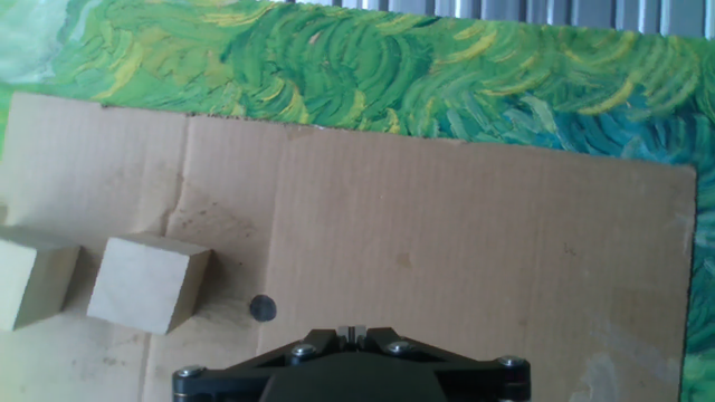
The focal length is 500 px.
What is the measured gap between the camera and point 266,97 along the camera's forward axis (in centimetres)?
42.9

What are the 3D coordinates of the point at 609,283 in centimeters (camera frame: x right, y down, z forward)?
(20.7, 7.2, 42.3)

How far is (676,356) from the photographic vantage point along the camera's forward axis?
0.421m

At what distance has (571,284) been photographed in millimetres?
423

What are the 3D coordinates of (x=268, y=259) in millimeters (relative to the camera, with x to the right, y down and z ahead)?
(-76, 52, 419)

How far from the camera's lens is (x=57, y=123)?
41.9cm

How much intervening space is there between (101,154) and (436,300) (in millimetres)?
302

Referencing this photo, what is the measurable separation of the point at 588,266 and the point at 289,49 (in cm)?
31.1

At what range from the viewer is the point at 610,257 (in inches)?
16.71

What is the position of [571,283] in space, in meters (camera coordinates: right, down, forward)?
(0.176, 0.072, 0.423)

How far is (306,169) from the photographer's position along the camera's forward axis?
0.423 meters

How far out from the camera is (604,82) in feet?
1.426

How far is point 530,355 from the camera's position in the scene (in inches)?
16.52

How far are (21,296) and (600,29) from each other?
502 mm

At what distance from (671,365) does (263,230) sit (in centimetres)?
35.8

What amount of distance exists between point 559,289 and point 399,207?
0.150 meters

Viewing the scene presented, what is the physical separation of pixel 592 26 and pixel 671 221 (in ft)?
0.589

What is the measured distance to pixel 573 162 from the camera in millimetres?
429
